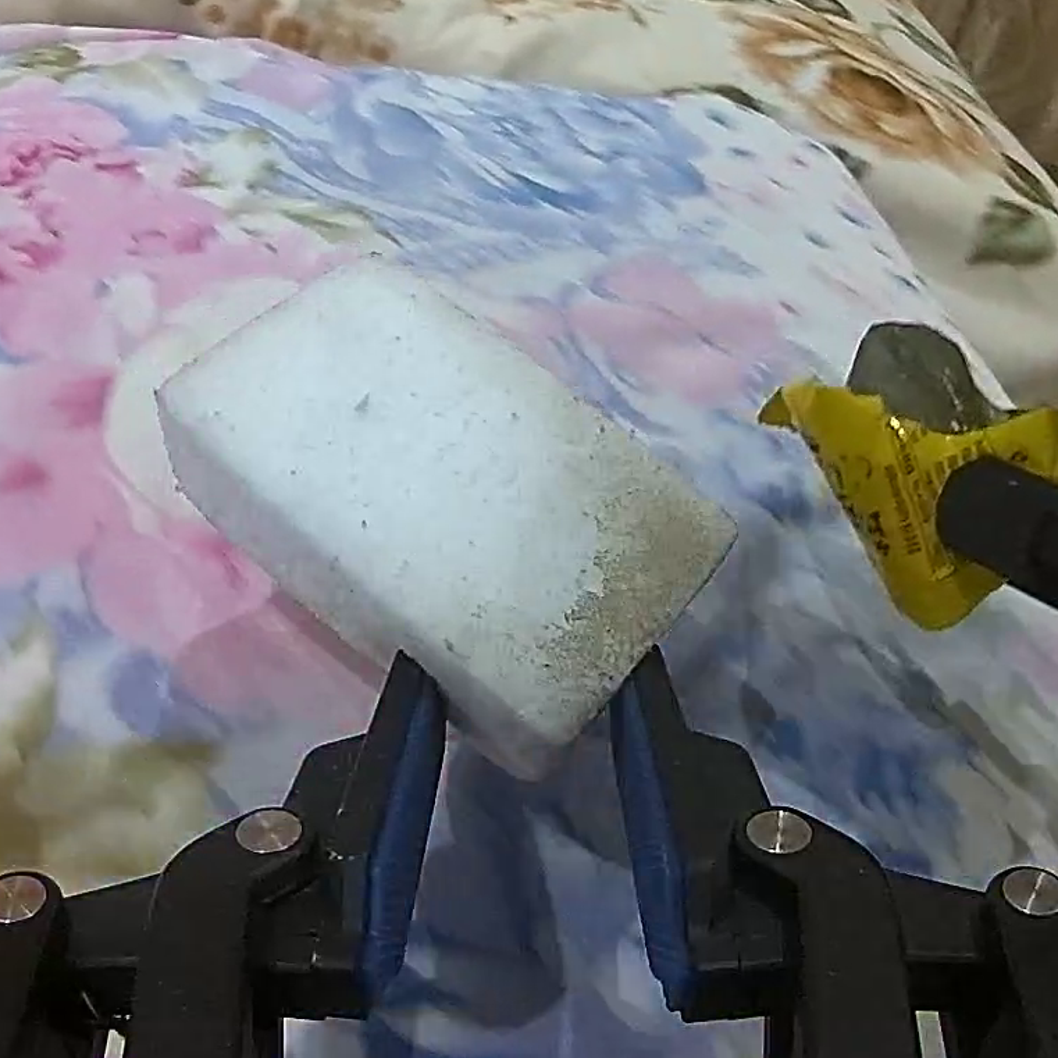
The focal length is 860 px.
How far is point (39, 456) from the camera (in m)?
0.167
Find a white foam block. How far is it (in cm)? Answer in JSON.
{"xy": [409, 473], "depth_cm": 11.6}
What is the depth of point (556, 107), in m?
0.336
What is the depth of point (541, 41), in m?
0.409
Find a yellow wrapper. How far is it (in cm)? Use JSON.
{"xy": [889, 466], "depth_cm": 14.7}
